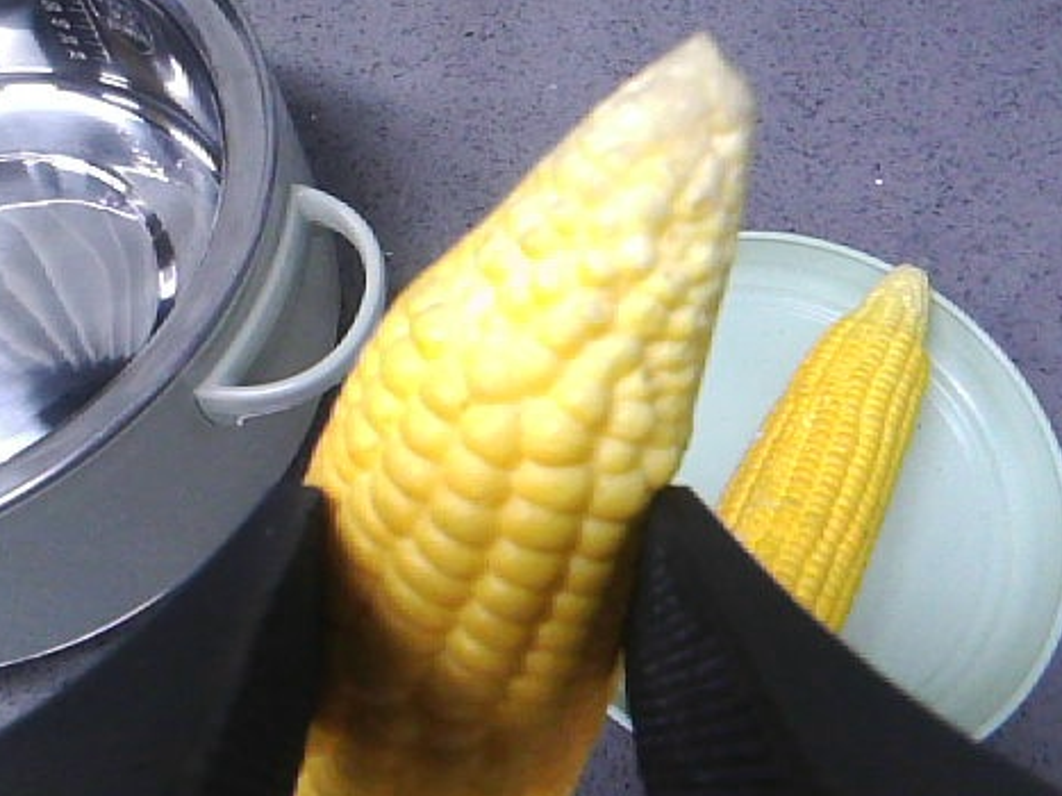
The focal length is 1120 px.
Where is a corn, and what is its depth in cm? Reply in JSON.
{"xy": [508, 426], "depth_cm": 10.2}
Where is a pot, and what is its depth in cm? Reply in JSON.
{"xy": [53, 346], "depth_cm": 42.0}
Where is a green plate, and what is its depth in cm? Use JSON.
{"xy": [963, 606], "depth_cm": 37.3}
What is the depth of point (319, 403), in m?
0.403
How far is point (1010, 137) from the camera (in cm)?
47.6
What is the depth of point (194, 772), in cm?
6.8
